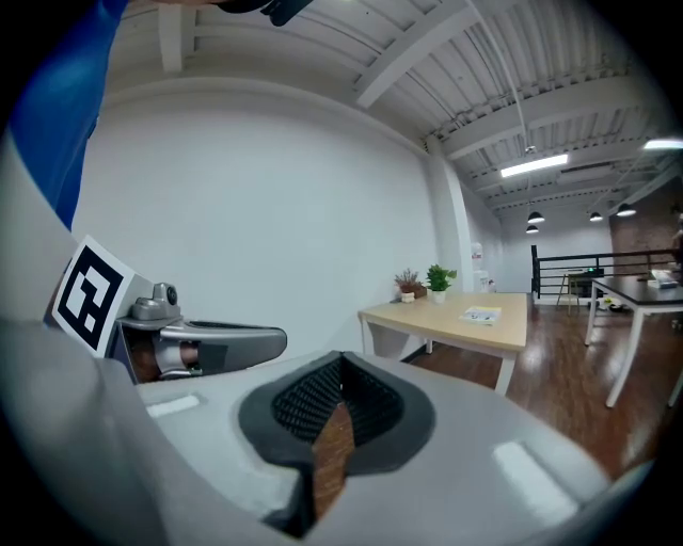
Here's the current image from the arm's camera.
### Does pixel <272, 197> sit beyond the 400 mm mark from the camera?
Yes

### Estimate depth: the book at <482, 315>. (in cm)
The book at <482, 315> sits about 67.9 cm away.

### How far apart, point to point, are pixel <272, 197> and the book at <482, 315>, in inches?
Straight line: 55.0 in.

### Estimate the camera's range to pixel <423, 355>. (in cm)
Pixel <423, 355> sits about 163.5 cm away.

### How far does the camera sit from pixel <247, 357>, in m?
0.110 m or so.

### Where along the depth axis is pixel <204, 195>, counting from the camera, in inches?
27.6 in from the camera.

